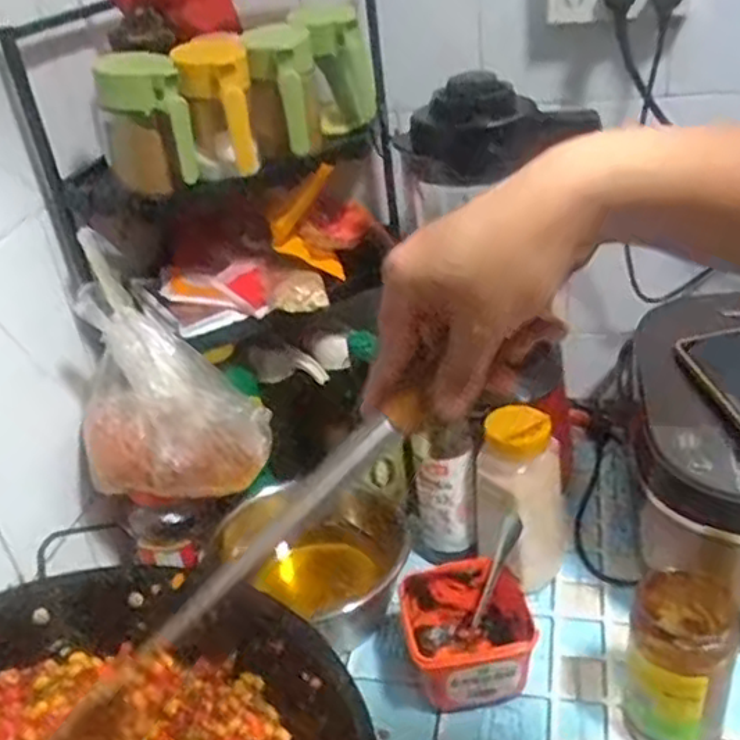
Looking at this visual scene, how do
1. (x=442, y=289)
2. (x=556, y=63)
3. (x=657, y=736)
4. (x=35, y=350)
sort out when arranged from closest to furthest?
(x=442, y=289), (x=657, y=736), (x=35, y=350), (x=556, y=63)

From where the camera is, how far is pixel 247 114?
751 mm

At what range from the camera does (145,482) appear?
0.79m

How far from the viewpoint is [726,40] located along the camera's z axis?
88.9cm

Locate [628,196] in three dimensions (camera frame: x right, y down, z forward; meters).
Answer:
(0.094, -0.063, 0.297)

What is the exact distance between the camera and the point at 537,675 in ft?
2.50

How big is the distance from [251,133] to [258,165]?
0.03 meters

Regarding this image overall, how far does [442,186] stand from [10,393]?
17.44 inches

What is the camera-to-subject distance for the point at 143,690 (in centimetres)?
57.1

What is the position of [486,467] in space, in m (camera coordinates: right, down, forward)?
(0.115, 0.096, 0.802)

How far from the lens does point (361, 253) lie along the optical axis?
0.93 m

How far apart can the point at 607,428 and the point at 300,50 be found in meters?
0.60

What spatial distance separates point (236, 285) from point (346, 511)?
278 millimetres

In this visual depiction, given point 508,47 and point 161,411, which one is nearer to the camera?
point 161,411

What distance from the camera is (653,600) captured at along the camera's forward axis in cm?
68.4

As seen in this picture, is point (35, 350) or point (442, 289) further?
point (35, 350)

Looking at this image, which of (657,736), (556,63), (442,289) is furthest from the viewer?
(556,63)

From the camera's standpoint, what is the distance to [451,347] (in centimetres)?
35.1

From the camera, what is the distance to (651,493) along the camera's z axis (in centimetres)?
73.0

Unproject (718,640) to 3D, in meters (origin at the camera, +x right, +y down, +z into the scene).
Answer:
(0.267, 0.207, 0.620)

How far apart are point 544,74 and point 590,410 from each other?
433 millimetres

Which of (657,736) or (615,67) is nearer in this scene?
(657,736)

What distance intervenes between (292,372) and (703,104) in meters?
0.53
